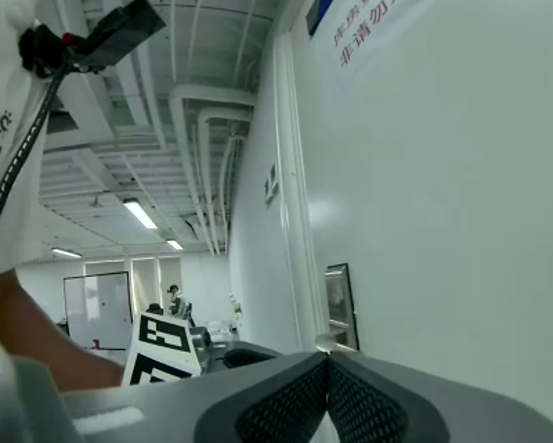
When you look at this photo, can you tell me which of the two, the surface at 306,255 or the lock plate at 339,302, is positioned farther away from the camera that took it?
The surface at 306,255
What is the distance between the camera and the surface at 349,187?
317 mm
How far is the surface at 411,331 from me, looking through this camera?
182 mm
